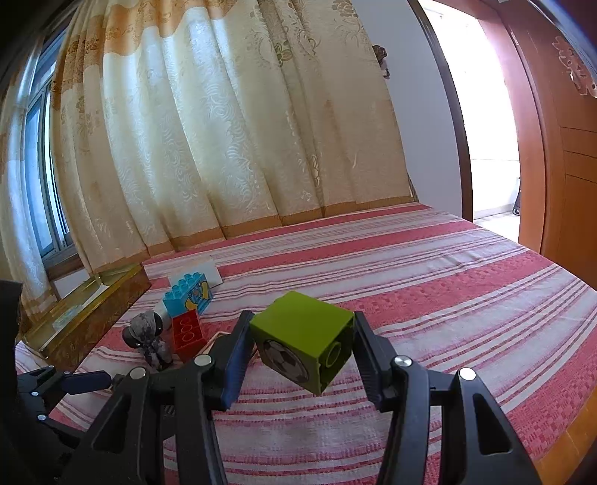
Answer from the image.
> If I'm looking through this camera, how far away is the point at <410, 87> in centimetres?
Maybe 47.7 cm.
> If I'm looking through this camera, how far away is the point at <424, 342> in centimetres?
Maybe 15.5 cm.
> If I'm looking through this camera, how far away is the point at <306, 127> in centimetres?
Maybe 47.1 cm.
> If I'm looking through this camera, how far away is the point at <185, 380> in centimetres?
Maybe 6.2 cm.
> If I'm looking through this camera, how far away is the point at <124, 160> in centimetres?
Maybe 43.0 cm.
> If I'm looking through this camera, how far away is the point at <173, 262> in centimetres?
Maybe 49.2 cm.
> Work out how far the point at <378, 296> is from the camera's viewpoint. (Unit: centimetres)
Depth: 22.8 cm.
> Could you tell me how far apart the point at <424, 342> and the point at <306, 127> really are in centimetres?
It's about 49.4 cm.
